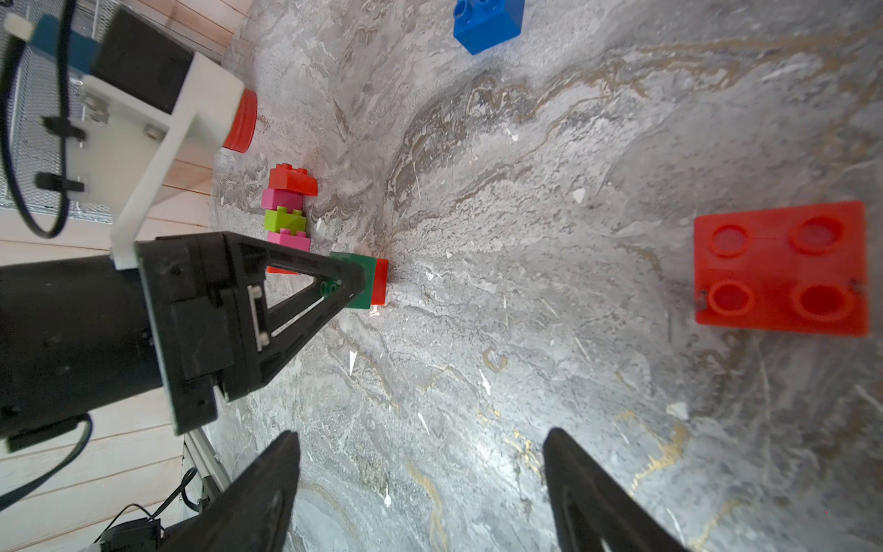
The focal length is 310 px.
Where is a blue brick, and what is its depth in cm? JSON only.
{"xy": [487, 21], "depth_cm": 16.2}
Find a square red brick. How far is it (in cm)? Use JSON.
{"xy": [781, 267], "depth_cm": 8.4}
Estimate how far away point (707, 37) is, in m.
0.113
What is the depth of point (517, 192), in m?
0.163
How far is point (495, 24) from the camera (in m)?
0.162
